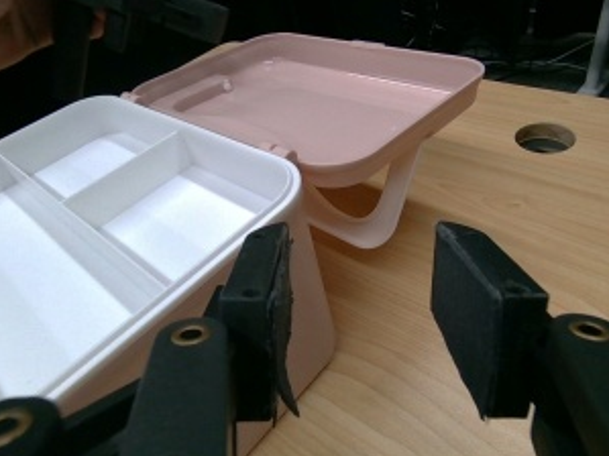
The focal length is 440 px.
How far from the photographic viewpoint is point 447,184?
0.37m

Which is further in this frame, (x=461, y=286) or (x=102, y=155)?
(x=102, y=155)

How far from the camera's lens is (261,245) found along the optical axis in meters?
0.09

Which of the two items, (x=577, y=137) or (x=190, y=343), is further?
(x=577, y=137)

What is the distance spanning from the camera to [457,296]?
86mm

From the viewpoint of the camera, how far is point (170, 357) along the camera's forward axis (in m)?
0.06

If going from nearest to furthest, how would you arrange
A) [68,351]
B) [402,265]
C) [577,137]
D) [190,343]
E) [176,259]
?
[190,343] → [68,351] → [176,259] → [402,265] → [577,137]

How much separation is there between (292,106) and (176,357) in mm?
291

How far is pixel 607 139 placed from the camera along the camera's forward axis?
14.37 inches

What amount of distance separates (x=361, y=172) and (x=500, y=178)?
0.617ft

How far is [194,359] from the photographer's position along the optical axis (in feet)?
0.21

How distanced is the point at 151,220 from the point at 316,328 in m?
0.11

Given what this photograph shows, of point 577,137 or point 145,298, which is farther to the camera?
point 577,137

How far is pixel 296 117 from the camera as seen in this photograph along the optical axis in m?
0.32

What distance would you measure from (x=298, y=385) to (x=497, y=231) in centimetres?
18.2

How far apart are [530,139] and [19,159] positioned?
408mm

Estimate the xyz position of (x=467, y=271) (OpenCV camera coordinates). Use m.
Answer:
(0.030, 0.008, 0.081)

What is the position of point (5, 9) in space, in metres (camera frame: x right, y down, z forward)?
(-0.205, -0.150, 0.311)

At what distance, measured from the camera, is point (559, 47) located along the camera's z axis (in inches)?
68.02

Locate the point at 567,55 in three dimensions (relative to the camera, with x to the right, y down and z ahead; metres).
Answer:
(1.016, -0.666, 1.651)

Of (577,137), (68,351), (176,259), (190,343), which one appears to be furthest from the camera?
(577,137)

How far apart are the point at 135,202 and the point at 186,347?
20.2 centimetres

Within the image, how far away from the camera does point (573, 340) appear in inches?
2.47
